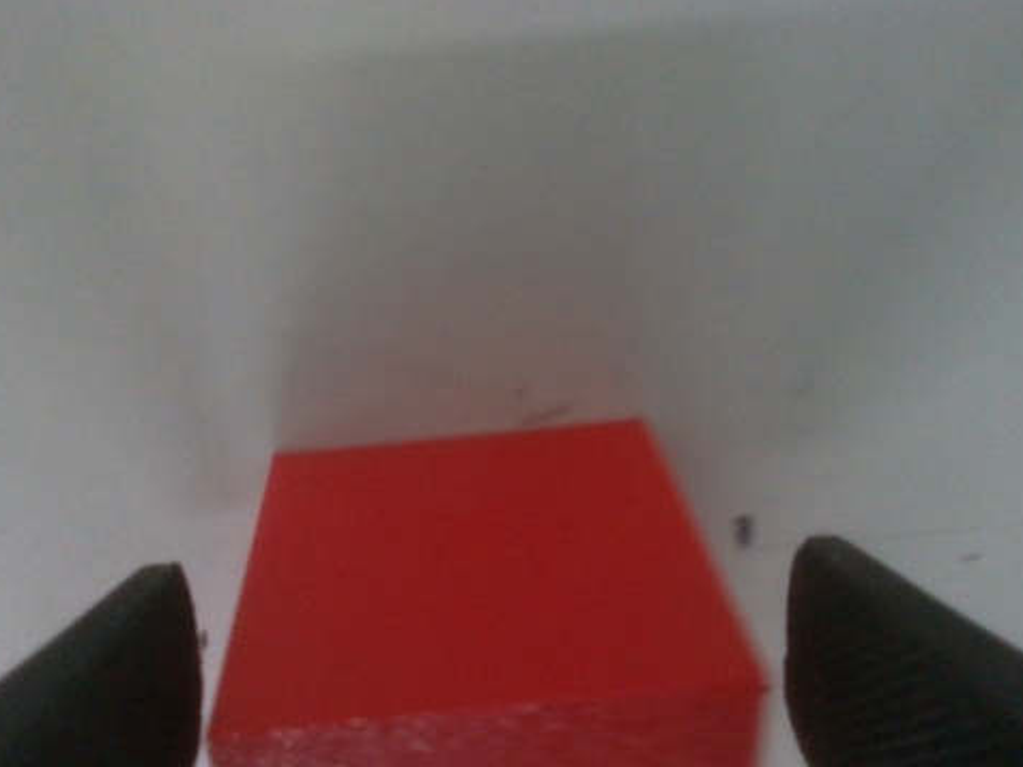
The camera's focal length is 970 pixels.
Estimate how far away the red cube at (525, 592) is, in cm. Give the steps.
Physical size ≈ 5.2 cm
Endpoints: (241, 592), (725, 592)
Apparent size = 725 - 241 = 484 px
Depth = focal length × physical size / apparent size = 970 × 5.2 / 484 = 10.4 cm
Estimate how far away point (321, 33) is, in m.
0.104
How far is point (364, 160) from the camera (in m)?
0.110
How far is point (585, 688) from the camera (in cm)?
9.4
